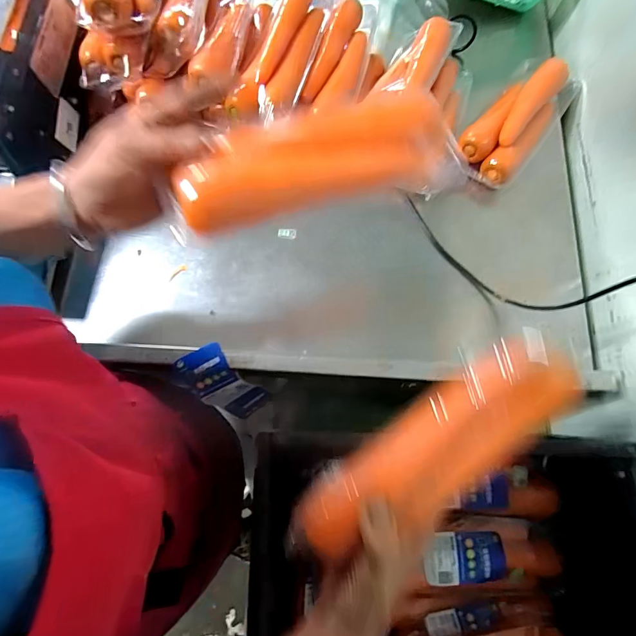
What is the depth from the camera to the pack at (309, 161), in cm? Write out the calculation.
Opposite edges: (174, 191), (447, 128)
Actual size across the view ≈ 21.2 cm
Apparent size = √((447 − 174)² + (191 − 128)²) = 280 px
Focal length ≈ 380 px
Depth = focal length × actual size ÷ apparent size = 380 × 21.2 ÷ 280 = 28.8 cm
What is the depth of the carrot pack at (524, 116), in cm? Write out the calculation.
Opposite edges: (568, 72), (467, 174)
Actual size across the view ≈ 20.6 cm
Apparent size = √((568 − 467)² + (174 − 72)²) = 144 px
Depth = focal length × actual size ÷ apparent size = 380 × 20.6 ÷ 144 = 54.4 cm
